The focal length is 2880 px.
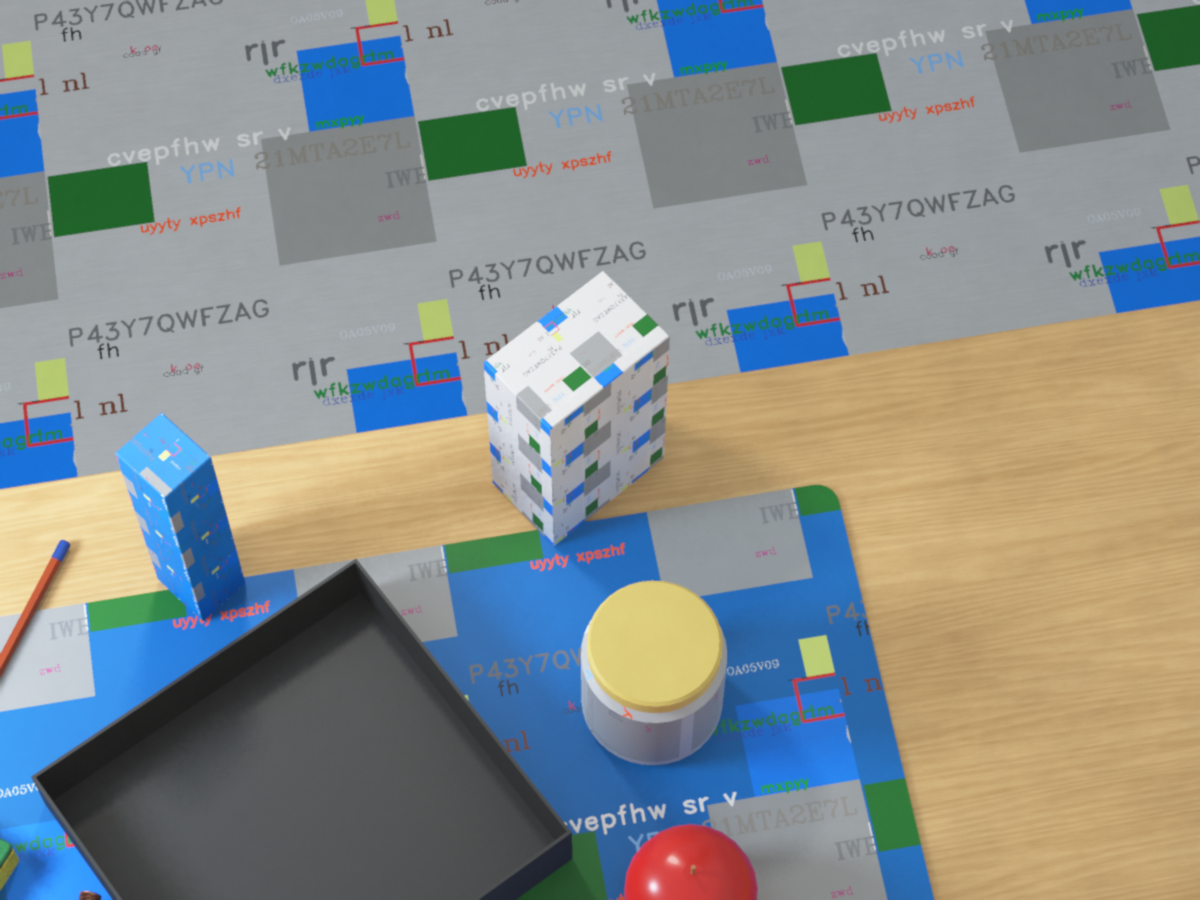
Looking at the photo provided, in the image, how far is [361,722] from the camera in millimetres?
1803

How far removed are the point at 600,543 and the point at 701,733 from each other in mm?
158

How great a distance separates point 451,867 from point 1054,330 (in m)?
0.547

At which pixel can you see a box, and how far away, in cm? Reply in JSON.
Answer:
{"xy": [181, 516], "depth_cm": 170.5}

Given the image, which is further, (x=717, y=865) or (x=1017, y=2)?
(x=1017, y=2)

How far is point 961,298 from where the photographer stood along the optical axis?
2.846m

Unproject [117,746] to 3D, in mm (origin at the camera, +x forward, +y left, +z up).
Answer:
(1780, 298, -183)

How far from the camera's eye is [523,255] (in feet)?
9.408

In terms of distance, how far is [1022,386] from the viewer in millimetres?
1915

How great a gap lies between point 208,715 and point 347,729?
8.8cm

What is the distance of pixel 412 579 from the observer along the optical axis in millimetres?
1849

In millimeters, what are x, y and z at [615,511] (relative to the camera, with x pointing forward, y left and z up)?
(1874, -10, -40)

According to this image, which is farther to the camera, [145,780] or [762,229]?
[762,229]

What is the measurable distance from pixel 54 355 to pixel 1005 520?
1244 mm

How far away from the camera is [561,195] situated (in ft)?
9.509

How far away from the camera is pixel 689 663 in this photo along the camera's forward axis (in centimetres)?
171.7

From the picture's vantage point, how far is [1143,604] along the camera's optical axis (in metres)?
1.845

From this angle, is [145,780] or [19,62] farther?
[19,62]
